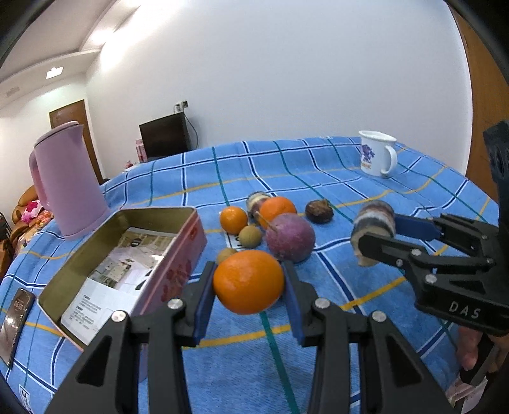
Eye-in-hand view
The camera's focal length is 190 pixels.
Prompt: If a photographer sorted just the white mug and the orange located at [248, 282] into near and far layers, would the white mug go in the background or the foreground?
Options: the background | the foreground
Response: the background

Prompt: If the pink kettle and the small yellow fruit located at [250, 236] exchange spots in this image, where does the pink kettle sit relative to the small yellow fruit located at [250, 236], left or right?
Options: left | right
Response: right

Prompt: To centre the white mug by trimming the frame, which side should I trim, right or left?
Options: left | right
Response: left

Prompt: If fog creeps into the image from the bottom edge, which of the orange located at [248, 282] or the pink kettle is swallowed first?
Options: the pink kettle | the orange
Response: the orange

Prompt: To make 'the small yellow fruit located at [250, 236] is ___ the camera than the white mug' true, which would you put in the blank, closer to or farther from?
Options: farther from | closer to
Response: closer to

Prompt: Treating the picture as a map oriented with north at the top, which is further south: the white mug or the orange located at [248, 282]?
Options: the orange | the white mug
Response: the orange

